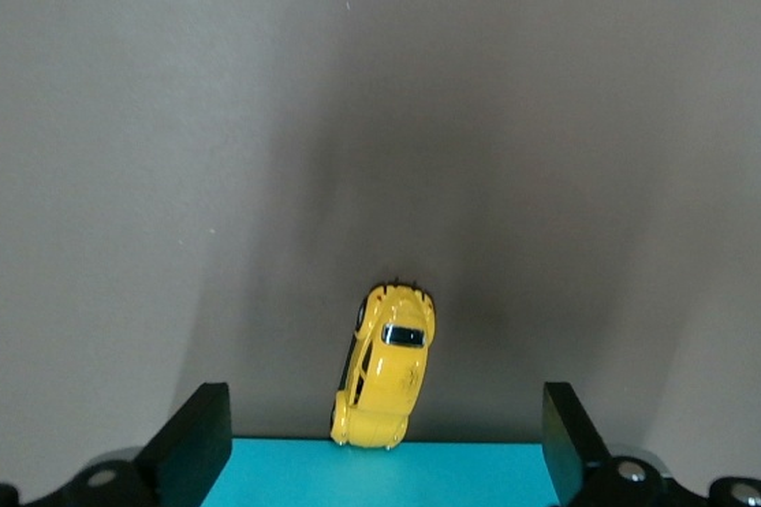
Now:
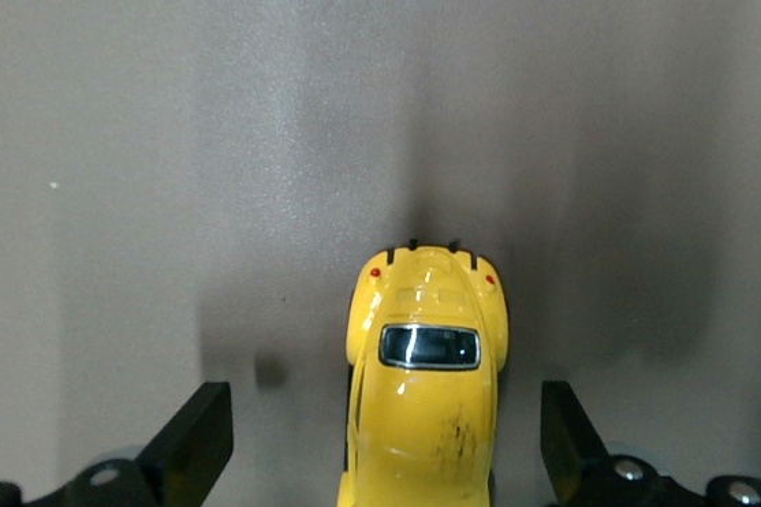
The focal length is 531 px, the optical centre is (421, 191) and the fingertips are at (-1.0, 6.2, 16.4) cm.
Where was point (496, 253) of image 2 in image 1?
[434, 292]
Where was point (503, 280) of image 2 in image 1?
[435, 306]
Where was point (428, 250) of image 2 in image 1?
[403, 288]
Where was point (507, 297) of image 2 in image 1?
[436, 314]
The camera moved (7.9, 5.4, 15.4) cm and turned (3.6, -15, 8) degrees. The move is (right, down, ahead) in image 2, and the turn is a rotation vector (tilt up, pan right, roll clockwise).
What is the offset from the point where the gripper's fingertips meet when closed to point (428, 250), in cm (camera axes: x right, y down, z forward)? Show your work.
In image 1: (403, 288)
Lens distortion: small
With the camera's turn undone = (403, 288) rotated by (-3.6, 15, -8) degrees = (561, 318)
Shift in x = 561 - 428 = 133 px
Pixels from centre = 561 - 421 = 140 px
Depth = (focal length * move right - pixels from centre * move ahead) / shift = (531 * 7.9 - 140 * 15.4) / 133 = (4194.9 - 2156) / 133 = 2038.9 / 133 = 15.3 cm
Right of the camera = (x - centre x) * depth / focal length = (428 - 421) * 15.3 / 531 = 0.2 cm
Down from the camera = (y - centre y) * depth / focal length = (250 - 191) * 15.3 / 531 = 1.7 cm
From the fingertips = (right, down, depth) - fingertips = (0.2, 1.7, 15.3) - (-1.0, 6.2, 16.4) = (1.2, -4.5, -1.1) cm
Between the fingers? no
